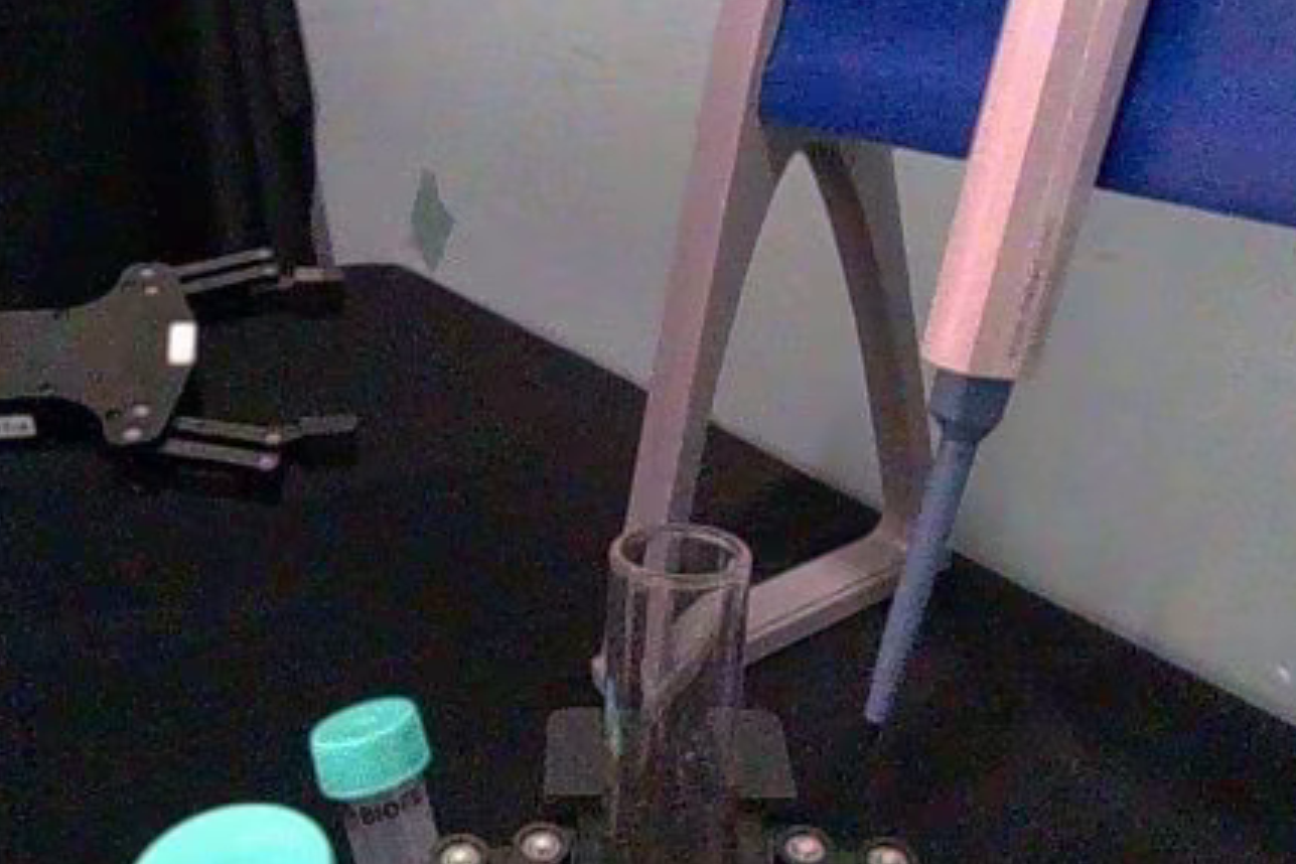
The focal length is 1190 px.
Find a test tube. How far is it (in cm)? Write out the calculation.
Location: (693, 638)
Edge pixels: (608, 752), (731, 759)
Apparent span = √((731 − 608)² + (759 − 752)²) = 123 px
Physical span ≈ 1.4 cm
Depth = focal length × physical span / apparent span = 1190 × 1.4 / 123 = 13.5 cm
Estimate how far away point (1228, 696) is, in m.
0.411
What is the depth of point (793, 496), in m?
0.556
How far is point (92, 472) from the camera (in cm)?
61.3
